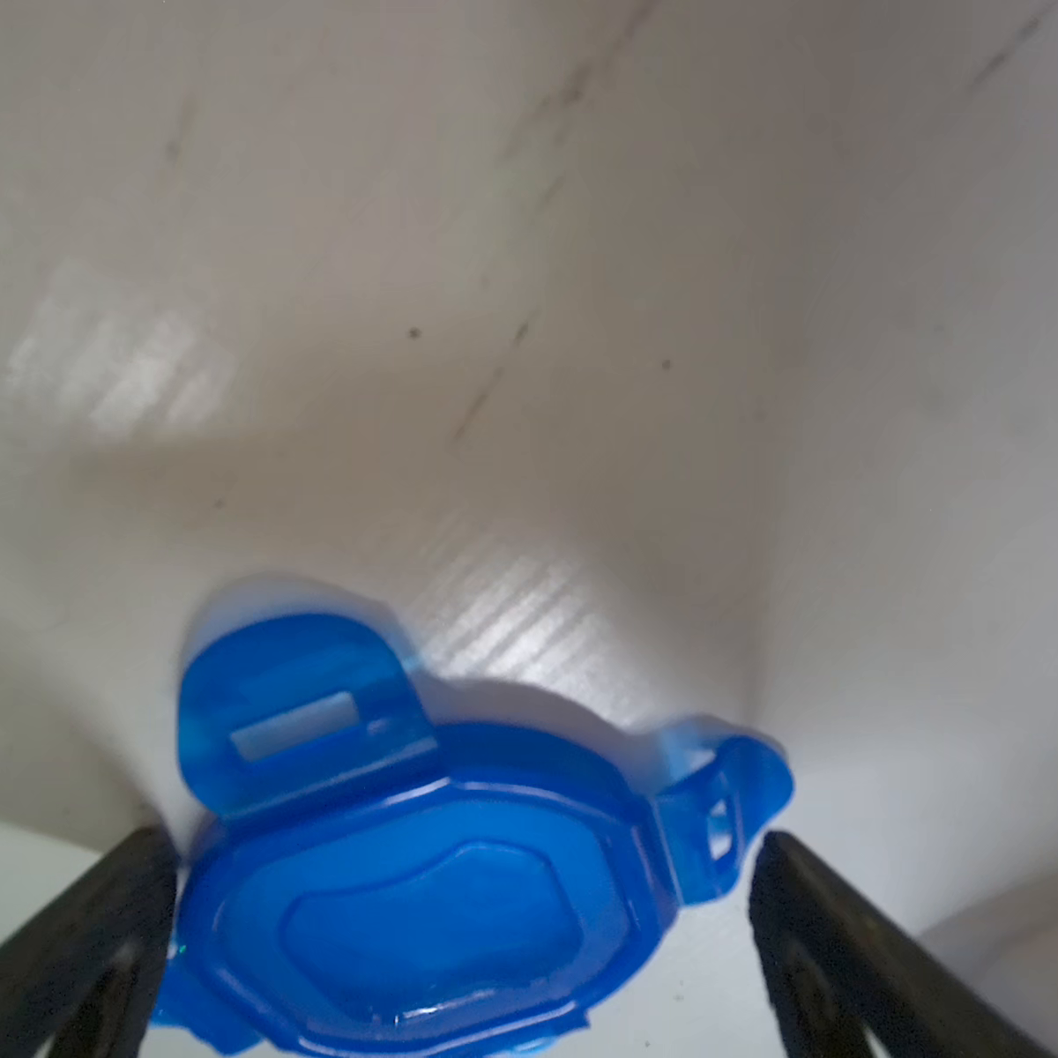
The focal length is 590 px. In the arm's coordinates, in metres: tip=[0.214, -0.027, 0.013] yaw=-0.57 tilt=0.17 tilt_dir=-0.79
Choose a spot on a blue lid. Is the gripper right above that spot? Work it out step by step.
Blue lid: pixel (438, 879)
Where the gripper would land: (462, 862)
Offset right in the picture ≈ -0.004 m
Offset up in the picture ≈ 0.001 m
Picture right, in the arm's axes = (cos(yaw), sin(yaw)) = (cos(-0.57), sin(-0.57)) = (0.842, -0.540)
Picture up, in the arm's axes = (-sin(yaw), cos(yaw)) = (0.540, 0.842)
Move = offset right · picture right + offset up · picture up = -0.004 · (0.842, -0.540) + 0.001 · (0.540, 0.842) = (-0.003, 0.003) m
Goal = tip + move = (0.214, -0.027) + (-0.003, 0.003) = (0.211, -0.024) m
Length of the move = √((-0.003)² + 0.003²) = 0.004 m
Lined up (within 0.02 m)? 0.004 < 0.02, so yes
